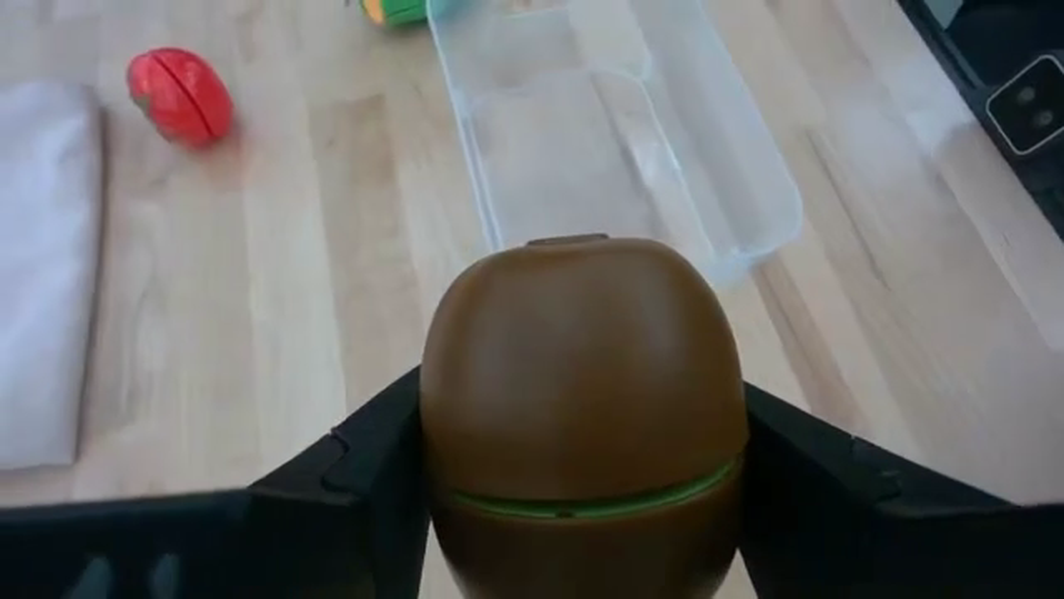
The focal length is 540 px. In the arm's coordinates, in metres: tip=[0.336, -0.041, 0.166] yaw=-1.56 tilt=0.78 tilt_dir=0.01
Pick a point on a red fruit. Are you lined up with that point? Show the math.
Red fruit: pixel (178, 94)
Going straight down, the gripper lands at: (586, 399)
Offset right in the image ≈ -0.213 m
Offset up in the image ≈ 0.206 m
Image right, in the arm's axes = (cos(yaw), sin(yaw)) = (cos(-1.56), sin(-1.56)) = (0.011, -1.000)
Image up, in the arm's axes = (-sin(yaw), cos(yaw)) = (1.000, 0.011)
Move = offset right × image right + offset up × image up = -0.213 × (0.011, -1.000) + 0.206 × (1.000, 0.011) = (0.204, 0.215) m
New position = tip + move = (0.336, -0.041) + (0.204, 0.215) = (0.540, 0.174) m
Length of the move = √(0.204² + 0.215²) = 0.296 m
Lined up (within 0.02 m)? 0.296 ≥ 0.02, so no
